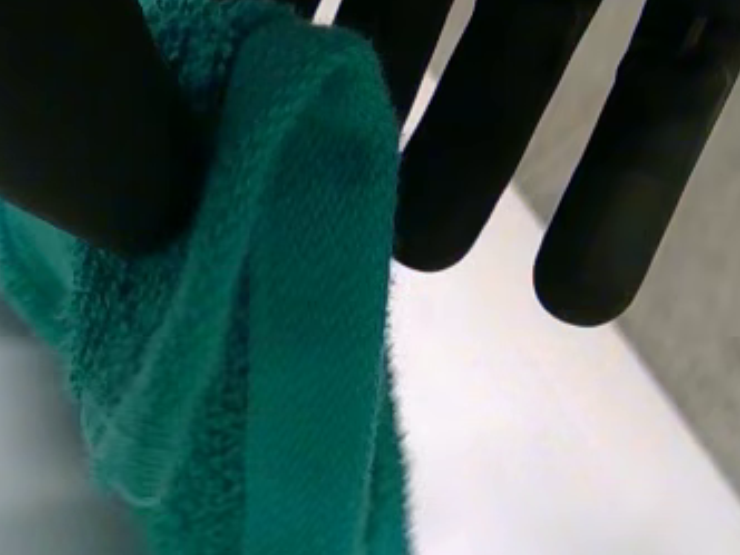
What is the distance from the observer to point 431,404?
1.381 feet

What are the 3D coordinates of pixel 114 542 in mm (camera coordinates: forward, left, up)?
(243, 72, -75)

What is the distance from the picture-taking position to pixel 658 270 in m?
0.667

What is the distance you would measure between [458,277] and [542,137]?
0.224 m

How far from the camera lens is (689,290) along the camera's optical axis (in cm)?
65.5

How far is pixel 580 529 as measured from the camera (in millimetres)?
441

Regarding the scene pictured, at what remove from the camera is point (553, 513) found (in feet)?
1.419

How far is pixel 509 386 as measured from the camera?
0.489m

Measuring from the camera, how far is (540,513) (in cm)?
42.4

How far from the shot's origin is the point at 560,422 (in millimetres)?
504

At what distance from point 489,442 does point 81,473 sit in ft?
0.768

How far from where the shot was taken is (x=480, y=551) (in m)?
0.371

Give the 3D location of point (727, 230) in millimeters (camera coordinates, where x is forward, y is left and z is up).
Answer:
(638, -252, 33)

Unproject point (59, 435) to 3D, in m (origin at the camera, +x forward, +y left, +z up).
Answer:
(0.252, 0.091, -0.046)
